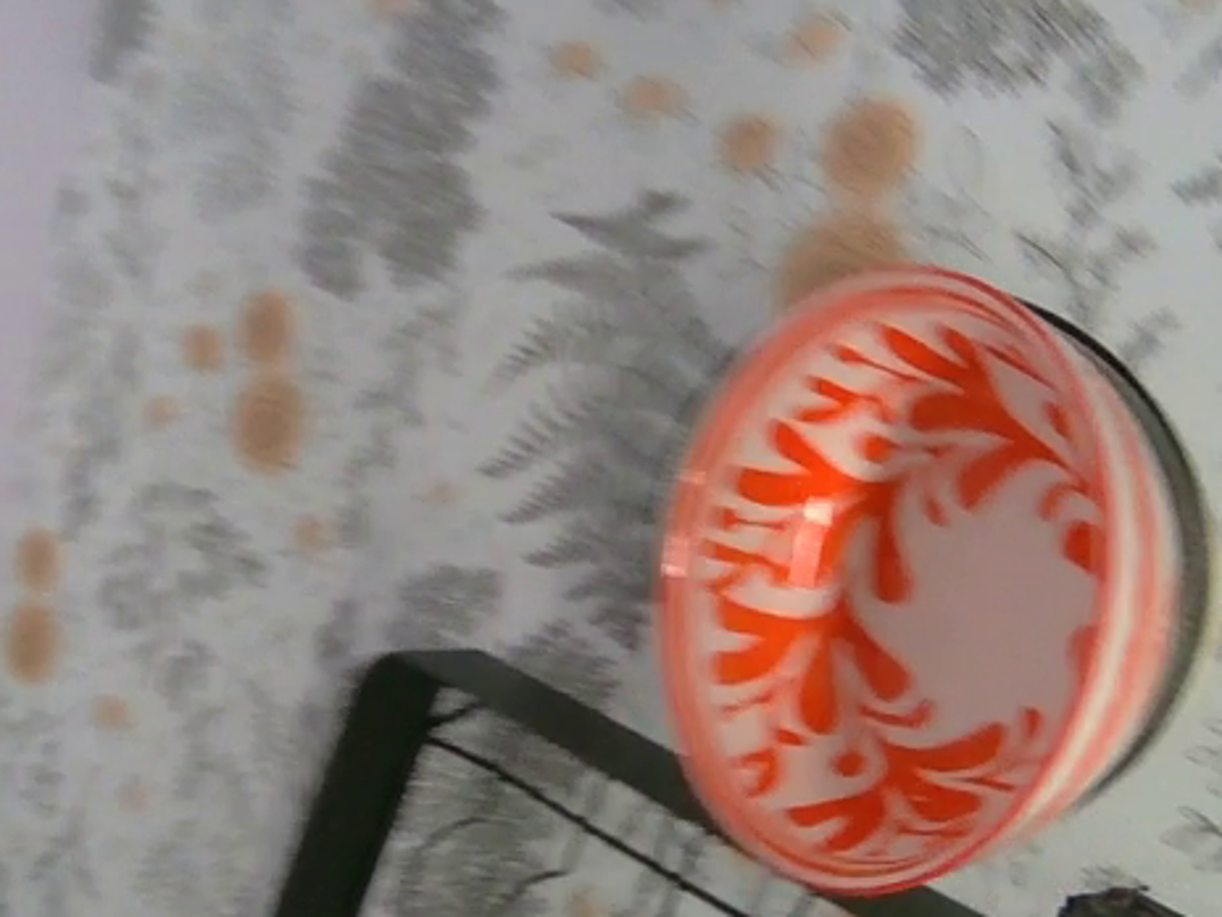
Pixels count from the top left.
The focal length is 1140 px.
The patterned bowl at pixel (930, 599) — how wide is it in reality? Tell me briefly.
It's about 113 millimeters across.
